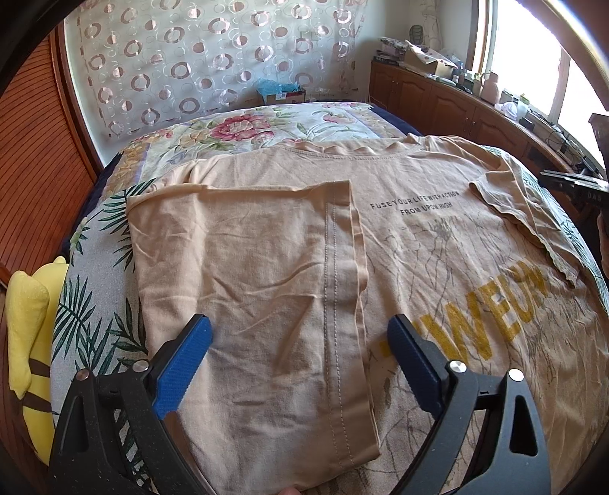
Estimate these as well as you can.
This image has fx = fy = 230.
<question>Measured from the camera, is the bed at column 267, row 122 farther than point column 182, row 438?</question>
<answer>Yes</answer>
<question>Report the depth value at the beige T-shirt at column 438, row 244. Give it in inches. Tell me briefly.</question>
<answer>The beige T-shirt at column 438, row 244 sits about 5.7in away.</answer>
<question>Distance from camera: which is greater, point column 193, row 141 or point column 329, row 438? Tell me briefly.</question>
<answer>Point column 193, row 141, by depth.</answer>
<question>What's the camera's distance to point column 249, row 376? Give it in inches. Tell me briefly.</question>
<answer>Around 4.0in.</answer>
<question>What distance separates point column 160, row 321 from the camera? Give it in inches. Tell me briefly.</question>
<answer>Depth: 4.1in.</answer>
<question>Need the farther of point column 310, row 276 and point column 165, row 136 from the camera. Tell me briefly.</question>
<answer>point column 165, row 136</answer>
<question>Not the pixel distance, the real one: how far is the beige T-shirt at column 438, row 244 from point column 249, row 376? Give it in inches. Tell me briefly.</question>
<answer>Somewhere around 5.7in.</answer>
